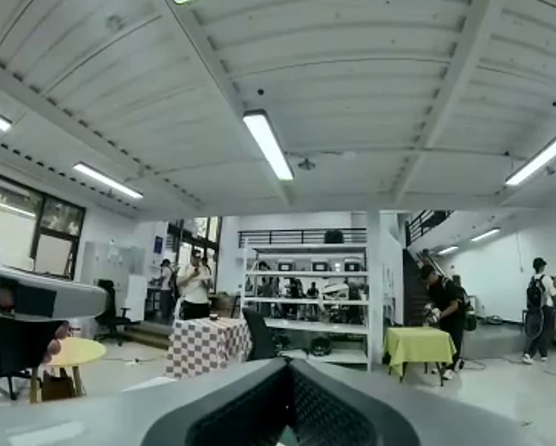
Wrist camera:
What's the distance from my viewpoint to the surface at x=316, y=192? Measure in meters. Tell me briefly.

4.11 m from the camera.

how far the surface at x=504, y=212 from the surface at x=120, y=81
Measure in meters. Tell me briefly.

Around 6.26 m.

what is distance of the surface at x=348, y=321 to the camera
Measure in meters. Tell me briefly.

That's 3.73 m.

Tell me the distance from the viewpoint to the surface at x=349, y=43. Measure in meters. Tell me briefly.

Around 1.51 m.

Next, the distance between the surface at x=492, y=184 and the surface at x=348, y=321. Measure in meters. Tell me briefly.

Straight line: 3.45 m.

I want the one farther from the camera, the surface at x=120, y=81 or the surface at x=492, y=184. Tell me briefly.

The surface at x=492, y=184 is deeper.

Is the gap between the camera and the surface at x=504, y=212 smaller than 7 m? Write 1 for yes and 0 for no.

1

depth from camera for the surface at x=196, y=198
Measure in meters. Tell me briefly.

I'd estimate 4.64 m.

